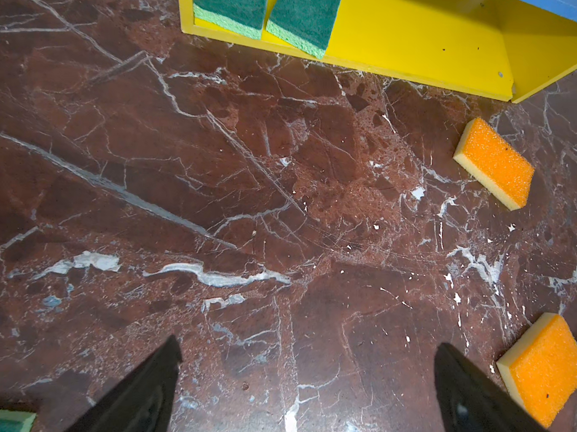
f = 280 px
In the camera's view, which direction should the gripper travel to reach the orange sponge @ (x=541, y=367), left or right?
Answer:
right
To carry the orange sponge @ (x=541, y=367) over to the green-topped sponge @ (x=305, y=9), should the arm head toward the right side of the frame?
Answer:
no
